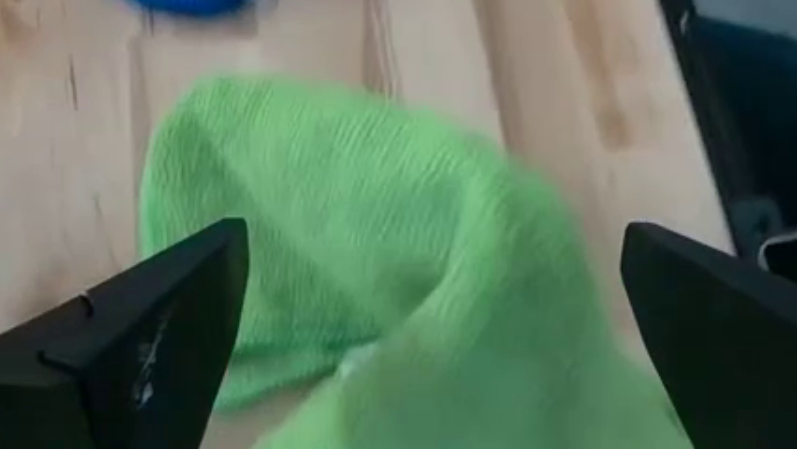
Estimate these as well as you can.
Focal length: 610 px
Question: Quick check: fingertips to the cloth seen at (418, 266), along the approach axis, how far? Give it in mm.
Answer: 16mm

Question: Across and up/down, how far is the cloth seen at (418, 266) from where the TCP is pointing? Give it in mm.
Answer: left by 2mm / down by 11mm

